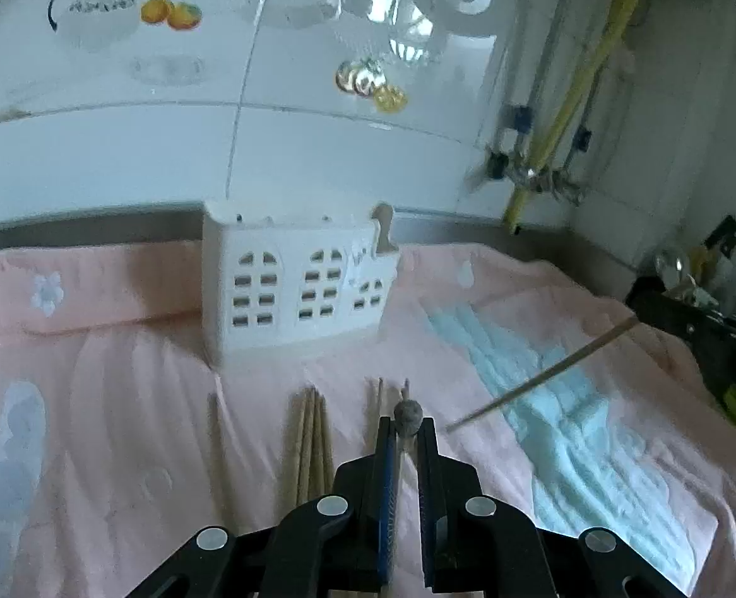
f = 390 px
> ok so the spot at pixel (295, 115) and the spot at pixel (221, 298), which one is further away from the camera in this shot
spot at pixel (295, 115)
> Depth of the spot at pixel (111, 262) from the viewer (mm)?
332
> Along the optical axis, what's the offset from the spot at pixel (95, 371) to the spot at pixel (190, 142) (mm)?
63
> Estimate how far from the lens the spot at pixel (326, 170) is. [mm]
445
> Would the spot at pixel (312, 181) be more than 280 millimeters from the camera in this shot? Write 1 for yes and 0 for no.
1
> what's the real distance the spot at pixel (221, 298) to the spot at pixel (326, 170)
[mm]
218
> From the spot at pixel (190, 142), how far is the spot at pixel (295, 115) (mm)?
116
